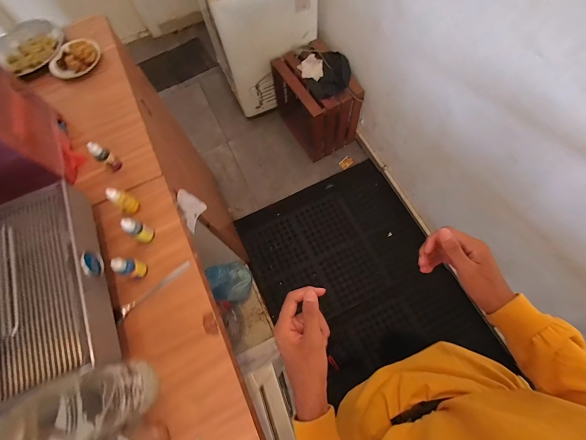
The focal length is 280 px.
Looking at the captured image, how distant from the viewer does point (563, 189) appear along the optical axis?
75.1 centimetres

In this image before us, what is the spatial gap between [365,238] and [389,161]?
43.7 cm

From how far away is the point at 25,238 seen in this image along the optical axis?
1.466 ft

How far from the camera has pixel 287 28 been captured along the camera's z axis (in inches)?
58.68

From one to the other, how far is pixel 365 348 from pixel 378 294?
0.27 m

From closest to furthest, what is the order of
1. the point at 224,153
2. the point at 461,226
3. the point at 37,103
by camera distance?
the point at 37,103
the point at 461,226
the point at 224,153

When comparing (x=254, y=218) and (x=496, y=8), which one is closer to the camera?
(x=496, y=8)

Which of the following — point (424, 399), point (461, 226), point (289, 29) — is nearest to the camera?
point (424, 399)

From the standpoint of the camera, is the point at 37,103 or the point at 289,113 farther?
the point at 289,113

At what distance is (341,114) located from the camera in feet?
5.19

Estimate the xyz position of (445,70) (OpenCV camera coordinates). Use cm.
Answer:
(52.2, -50.9, 95.5)

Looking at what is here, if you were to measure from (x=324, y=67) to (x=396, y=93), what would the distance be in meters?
0.42

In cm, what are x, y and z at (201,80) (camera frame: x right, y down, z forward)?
(-61.5, -93.6, 187.2)

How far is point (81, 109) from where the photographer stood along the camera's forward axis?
29.01 inches

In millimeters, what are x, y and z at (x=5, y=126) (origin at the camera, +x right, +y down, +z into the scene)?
(-511, -166, 497)

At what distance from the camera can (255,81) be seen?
1.66m

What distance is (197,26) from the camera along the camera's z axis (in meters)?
2.13

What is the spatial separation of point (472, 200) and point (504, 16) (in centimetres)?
62.0

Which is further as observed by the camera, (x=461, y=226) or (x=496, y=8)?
(x=461, y=226)

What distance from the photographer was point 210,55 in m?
2.28

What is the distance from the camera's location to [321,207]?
1.62 m

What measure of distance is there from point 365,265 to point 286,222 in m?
0.49

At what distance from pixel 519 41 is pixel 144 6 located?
7.824 ft
